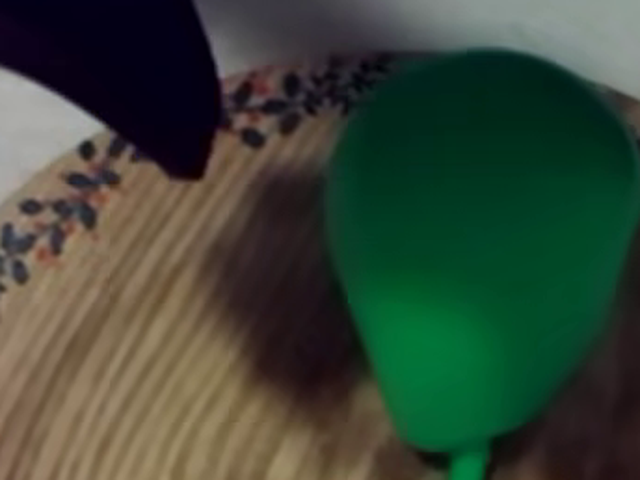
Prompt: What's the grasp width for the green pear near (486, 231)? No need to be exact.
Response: 0.06 m.

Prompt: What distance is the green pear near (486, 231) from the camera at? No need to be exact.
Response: 0.12 m.

